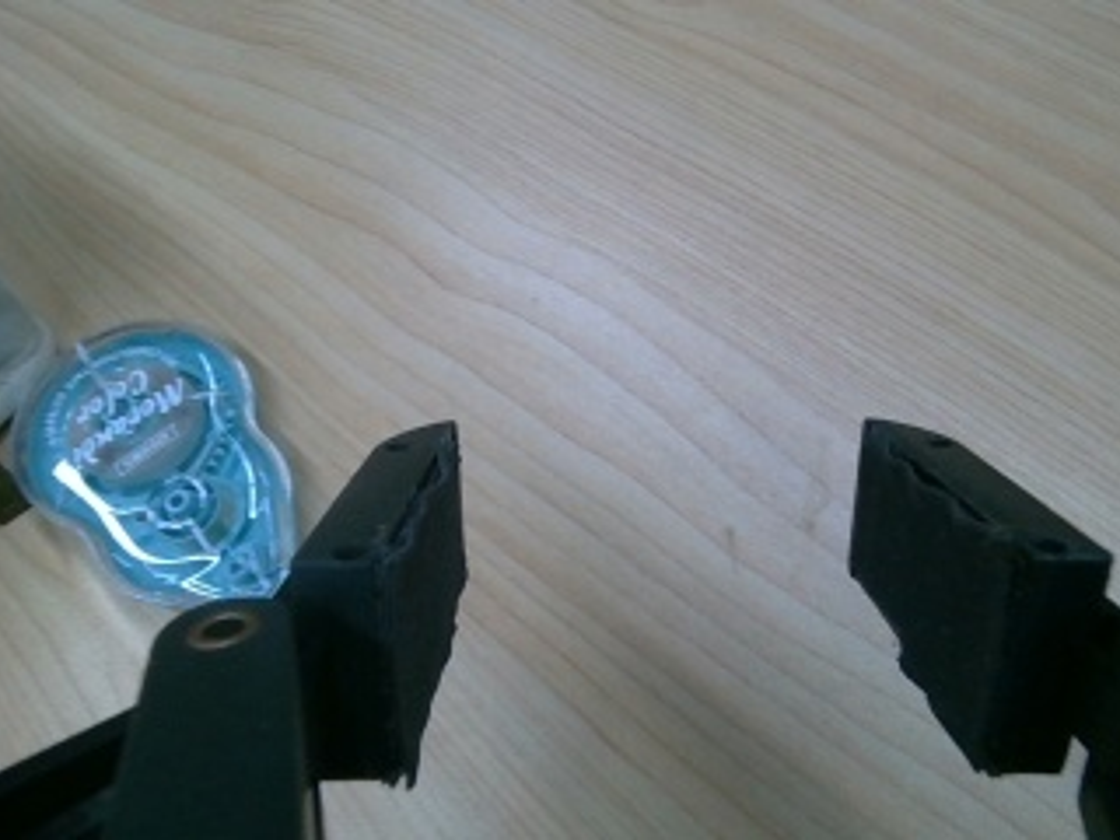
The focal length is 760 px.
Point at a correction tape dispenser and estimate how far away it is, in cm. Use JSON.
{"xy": [148, 463], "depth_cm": 16.1}
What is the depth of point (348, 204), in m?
0.208
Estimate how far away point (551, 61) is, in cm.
22.9
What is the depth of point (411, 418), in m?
0.179
